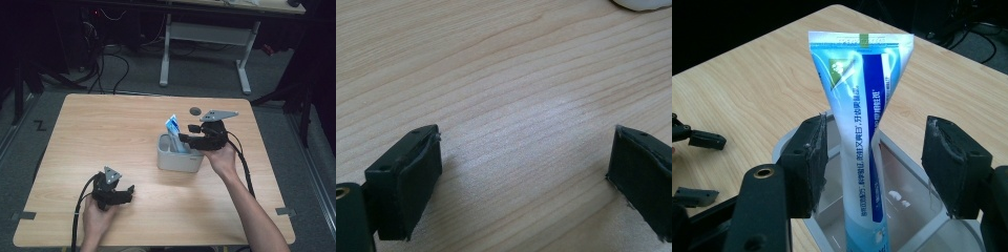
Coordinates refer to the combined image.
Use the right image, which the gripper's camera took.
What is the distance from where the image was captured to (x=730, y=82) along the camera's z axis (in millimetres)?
418

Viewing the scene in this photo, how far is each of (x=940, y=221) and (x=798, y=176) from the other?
9.1 cm

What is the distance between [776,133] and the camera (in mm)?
327

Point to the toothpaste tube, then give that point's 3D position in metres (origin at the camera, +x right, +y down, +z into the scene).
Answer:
(866, 137), at (0.015, 0.006, 0.122)

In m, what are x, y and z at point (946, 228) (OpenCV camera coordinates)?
(0.064, 0.061, 0.131)

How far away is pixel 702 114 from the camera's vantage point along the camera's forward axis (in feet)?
1.232

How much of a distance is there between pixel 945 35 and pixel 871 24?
4.081ft

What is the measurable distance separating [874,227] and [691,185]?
0.254 metres

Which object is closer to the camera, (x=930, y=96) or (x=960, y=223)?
(x=960, y=223)

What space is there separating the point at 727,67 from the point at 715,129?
0.157m

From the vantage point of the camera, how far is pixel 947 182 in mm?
81

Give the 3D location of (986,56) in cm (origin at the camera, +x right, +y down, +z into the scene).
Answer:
(94.7, -45.2, 139.8)

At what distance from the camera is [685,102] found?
0.399 meters

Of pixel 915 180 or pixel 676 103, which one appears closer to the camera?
pixel 915 180

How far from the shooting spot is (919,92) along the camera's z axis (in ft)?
1.143

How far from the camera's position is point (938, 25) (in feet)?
4.666

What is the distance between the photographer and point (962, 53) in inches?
56.73

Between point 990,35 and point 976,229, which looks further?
point 990,35
